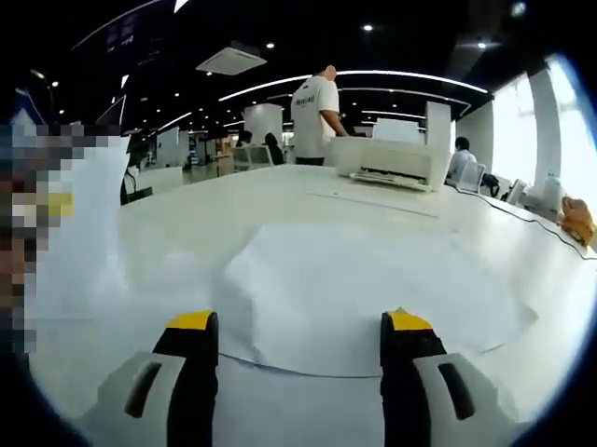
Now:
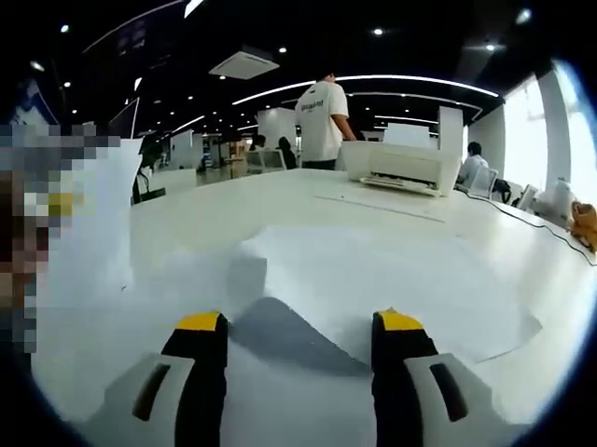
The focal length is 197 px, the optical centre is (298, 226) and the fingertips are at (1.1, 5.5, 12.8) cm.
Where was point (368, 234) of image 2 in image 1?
[366, 230]
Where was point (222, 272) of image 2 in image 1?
[216, 273]
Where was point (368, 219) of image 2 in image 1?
[364, 215]
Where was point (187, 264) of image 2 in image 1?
[179, 266]
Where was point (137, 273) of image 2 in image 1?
[129, 276]
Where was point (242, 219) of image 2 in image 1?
[238, 217]
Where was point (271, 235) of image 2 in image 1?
[266, 234]
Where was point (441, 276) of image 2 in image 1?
[439, 270]
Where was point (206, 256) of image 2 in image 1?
[199, 257]
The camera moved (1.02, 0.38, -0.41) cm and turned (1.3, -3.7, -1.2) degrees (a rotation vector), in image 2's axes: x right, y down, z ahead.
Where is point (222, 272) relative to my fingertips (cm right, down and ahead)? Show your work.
In image 1: (216, 273)
Lens distortion: small
Without the rotation = (216, 273) rotated by (-1.3, 3.7, 1.2) degrees = (229, 275)
Shift in x = 229 - 222 = 7 px, too small to triangulate
Estimated depth ≈ 17.1 cm
Right of the camera ≈ -7.2 cm
Down from the camera ≈ 4.3 cm
Offset = (right, down, depth) - fingertips = (-7.2, 4.3, 17.1) - (1.1, 5.5, 12.8) = (-8.3, -1.2, 4.3) cm
Between the fingers? no
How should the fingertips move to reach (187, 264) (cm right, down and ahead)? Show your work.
In image 1: (179, 266)
Lens distortion: too large to triangulate
Estimated depth ≈ 17.8 cm
Right of the camera ≈ -11.6 cm
Down from the camera ≈ 4.0 cm
Offset = (right, down, depth) - fingertips = (-11.6, 4.0, 17.8) - (1.1, 5.5, 12.8) = (-12.7, -1.5, 5.0) cm
Between the fingers? no
